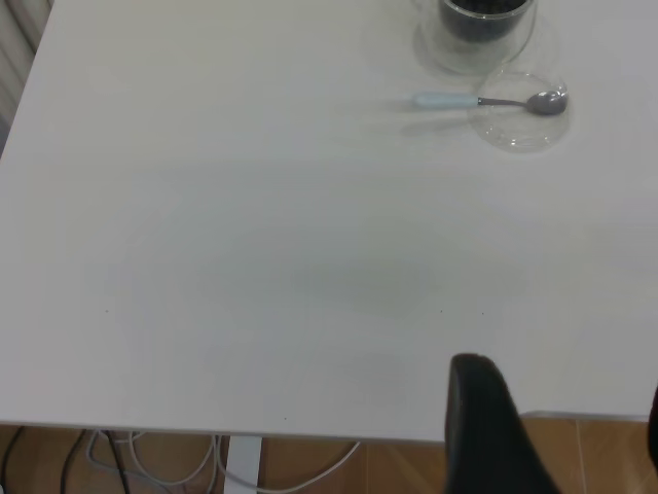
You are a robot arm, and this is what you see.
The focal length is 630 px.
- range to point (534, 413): 45.6 centimeters
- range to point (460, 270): 50.5 centimeters
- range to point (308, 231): 52.3 centimeters
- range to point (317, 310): 49.3 centimeters
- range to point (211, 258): 51.3 centimeters
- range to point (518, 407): 45.8 centimeters
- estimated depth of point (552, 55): 59.4 centimeters
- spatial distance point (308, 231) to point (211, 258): 8.3 centimeters
